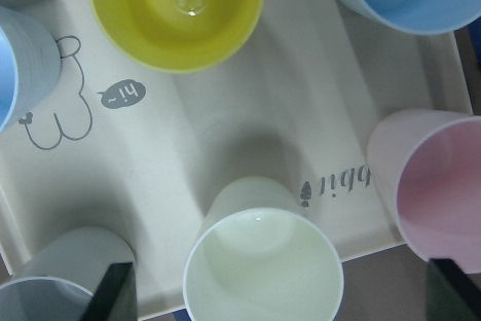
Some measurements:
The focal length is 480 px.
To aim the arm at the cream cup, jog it 0.0 inches left and 2.6 inches down.
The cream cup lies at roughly 11.7 inches from the camera.
